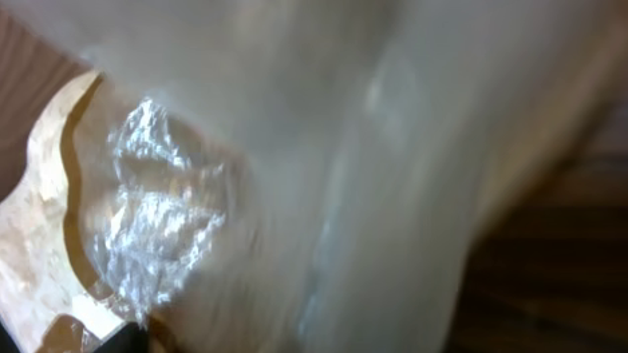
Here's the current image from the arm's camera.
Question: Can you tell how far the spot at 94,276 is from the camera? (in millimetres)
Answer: 101 millimetres.

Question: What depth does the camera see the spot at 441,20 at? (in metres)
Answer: 0.076 metres.

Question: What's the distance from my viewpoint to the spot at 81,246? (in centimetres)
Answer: 10.4 centimetres.

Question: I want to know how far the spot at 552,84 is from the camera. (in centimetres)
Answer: 7.4 centimetres.

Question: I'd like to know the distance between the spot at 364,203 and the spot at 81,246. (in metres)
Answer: 0.071 metres.

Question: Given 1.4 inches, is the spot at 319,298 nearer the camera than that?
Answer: Nope.

